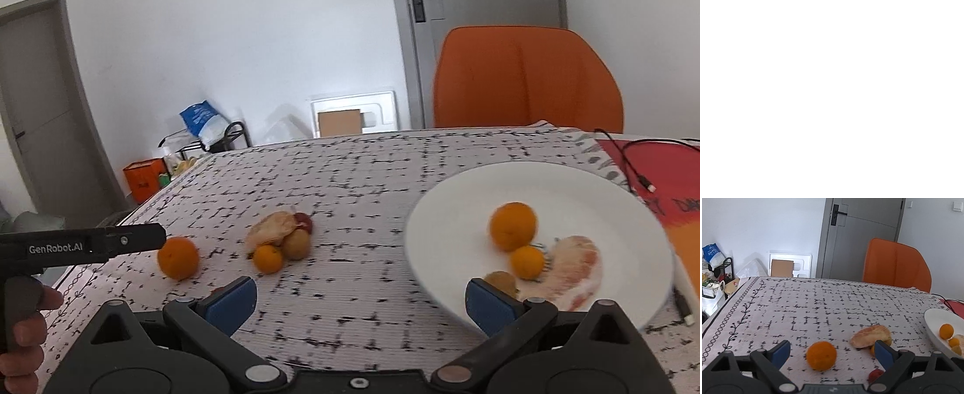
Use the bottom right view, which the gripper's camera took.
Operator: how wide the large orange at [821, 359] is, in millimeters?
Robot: 42 millimeters
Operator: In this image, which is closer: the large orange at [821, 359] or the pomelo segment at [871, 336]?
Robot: the large orange
